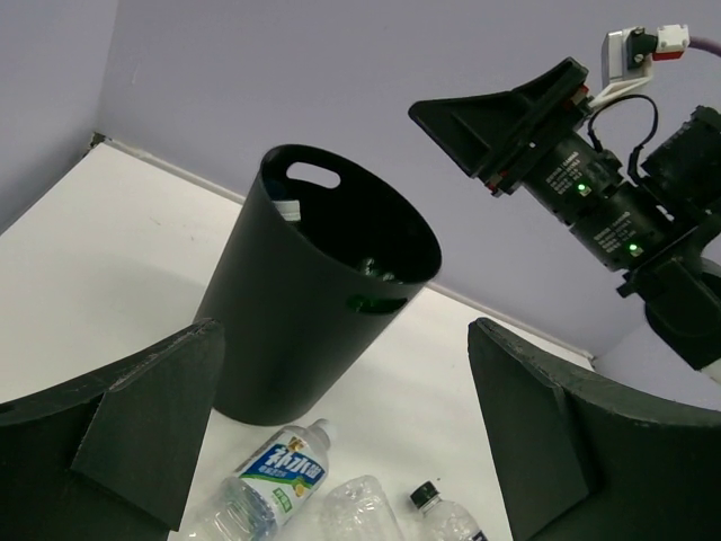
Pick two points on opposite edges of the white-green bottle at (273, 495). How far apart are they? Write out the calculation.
Actual span: about 6.2 cm
Opposite edges: (241, 466), (294, 514)
Span in pixels = sqrt((294 - 241)^2 + (514 - 466)^2) = 72 px
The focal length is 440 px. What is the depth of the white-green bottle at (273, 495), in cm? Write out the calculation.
Depth = focal length * actual span / span in pixels = 440 * 6.2 / 72 = 37.9 cm
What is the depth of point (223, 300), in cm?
40.9
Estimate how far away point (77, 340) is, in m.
0.443
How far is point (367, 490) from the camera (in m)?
0.431
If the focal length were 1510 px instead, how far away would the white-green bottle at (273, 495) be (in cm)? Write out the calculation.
Depth = focal length * actual span / span in pixels = 1510 * 6.2 / 72 = 130.0 cm
